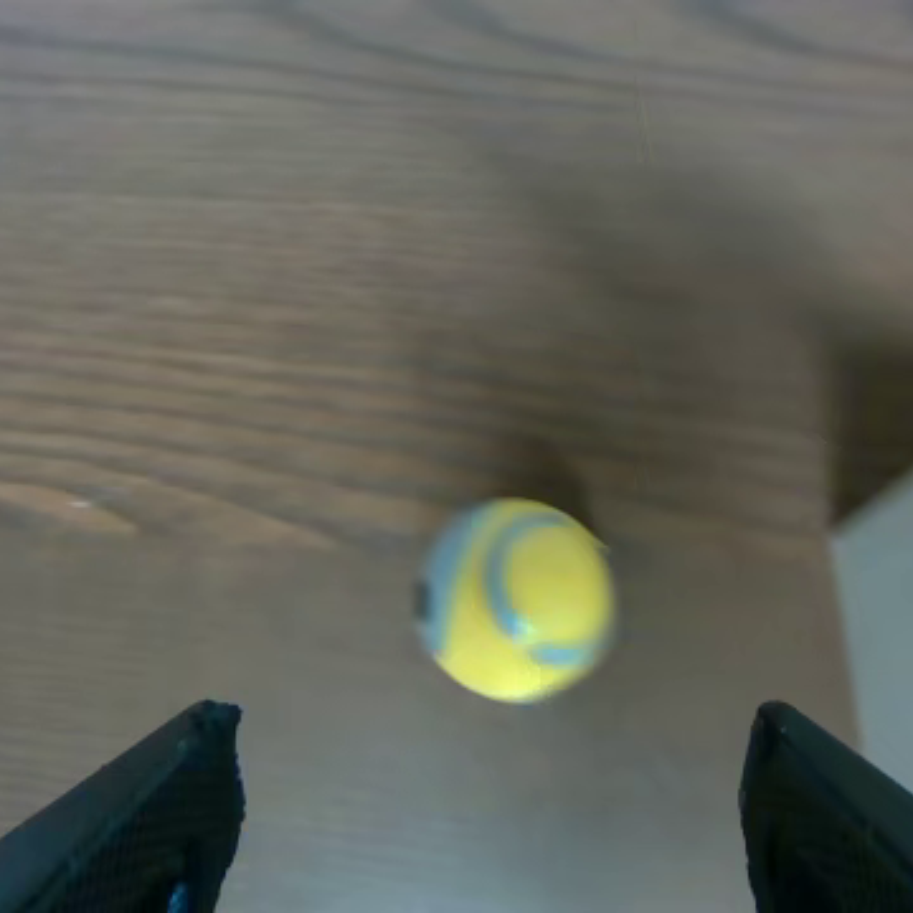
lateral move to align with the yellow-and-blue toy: Right: 1.0 cm
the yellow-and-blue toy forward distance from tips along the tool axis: 11.1 cm
